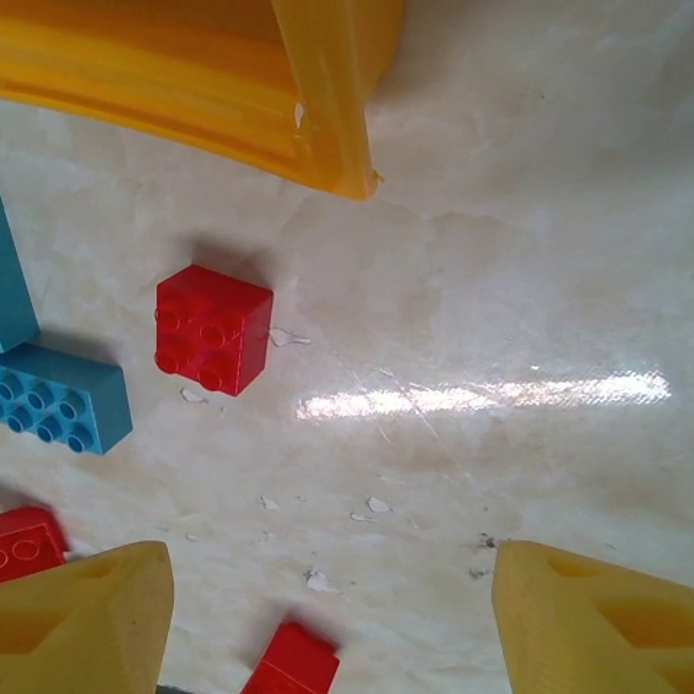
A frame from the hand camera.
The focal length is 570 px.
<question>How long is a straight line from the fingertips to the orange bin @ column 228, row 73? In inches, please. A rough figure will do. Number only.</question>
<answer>4</answer>
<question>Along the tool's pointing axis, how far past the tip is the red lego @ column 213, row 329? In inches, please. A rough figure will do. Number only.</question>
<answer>4</answer>
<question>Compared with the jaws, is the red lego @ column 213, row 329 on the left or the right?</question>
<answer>left</answer>
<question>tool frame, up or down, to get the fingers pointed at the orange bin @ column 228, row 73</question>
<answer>up</answer>
